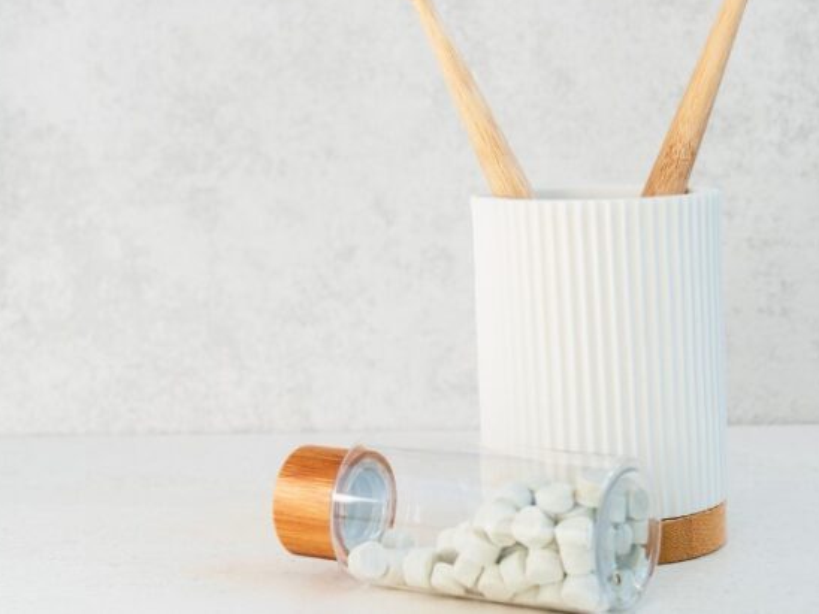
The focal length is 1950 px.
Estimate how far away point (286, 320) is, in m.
0.76
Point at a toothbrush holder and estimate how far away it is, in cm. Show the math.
Pixel: (610, 341)
Opposite edges: (541, 191), (706, 553)
Size in the image = sqrt((706 - 541)**2 + (553 - 191)**2) = 398 px
Real size ~ 11.7 cm
Distance from the camera = focal length * real size / size in the image = 1950 * 11.7 / 398 = 57.3 cm
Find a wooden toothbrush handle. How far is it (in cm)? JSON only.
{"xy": [701, 96], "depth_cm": 57.5}
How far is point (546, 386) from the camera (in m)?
0.58
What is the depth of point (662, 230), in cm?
56.7
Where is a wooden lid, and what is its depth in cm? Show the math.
Pixel: (307, 501)
Opposite edges: (301, 554), (313, 447)
Size in the image = sqrt((313 - 301)**2 + (554 - 447)**2) = 108 px
Real size ~ 3.2 cm
Distance from the camera = focal length * real size / size in the image = 1950 * 3.2 / 108 = 57.8 cm
